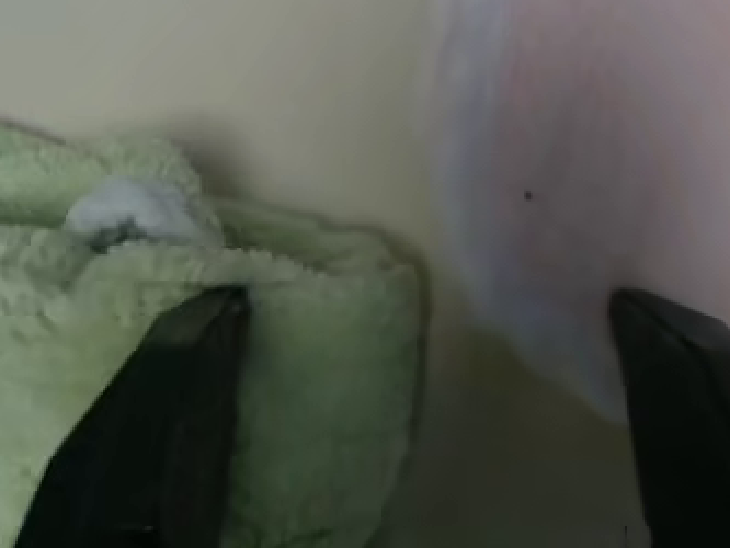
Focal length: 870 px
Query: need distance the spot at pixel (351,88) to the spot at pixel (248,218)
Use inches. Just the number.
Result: 1.3
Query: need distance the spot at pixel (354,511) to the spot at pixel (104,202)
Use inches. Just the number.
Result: 2.6
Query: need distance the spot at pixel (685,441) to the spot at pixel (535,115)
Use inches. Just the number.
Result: 2.8
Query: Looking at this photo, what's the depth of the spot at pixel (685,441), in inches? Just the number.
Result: 3.9
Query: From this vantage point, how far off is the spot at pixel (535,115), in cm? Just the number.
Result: 15.3
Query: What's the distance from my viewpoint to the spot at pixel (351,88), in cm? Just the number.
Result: 16.8
